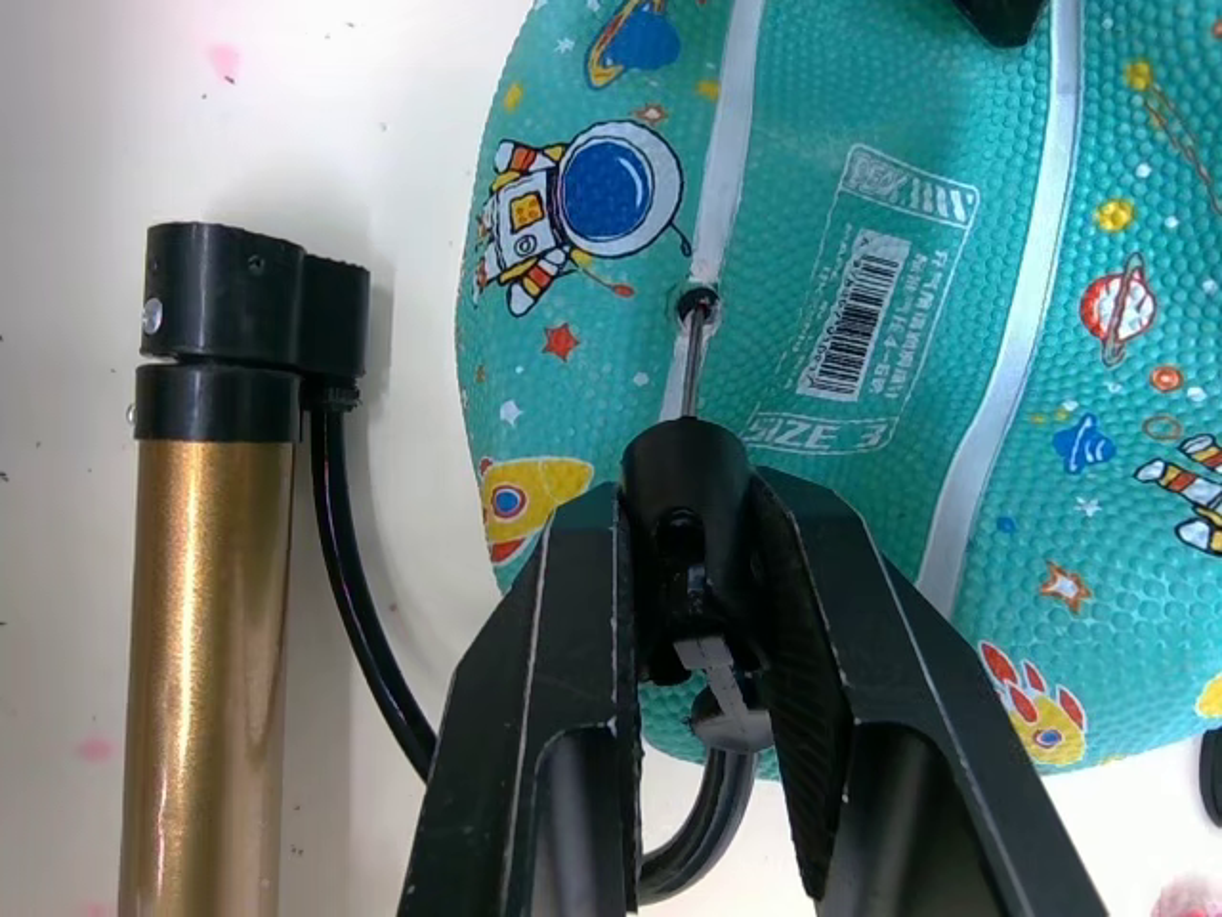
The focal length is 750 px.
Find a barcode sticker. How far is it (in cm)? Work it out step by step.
Location: (833, 377)
Opposite edges: (825, 398), (881, 236)
Apparent span = sqrt((881 - 825)**2 + (398 - 236)**2) = 171 px
Actual span ~ 2.8 cm
Depth = focal length * actual span / apparent span = 750 * 2.8 / 171 = 12.3 cm
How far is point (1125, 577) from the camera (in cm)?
10.6
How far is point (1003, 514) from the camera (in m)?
0.11
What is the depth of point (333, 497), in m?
0.15
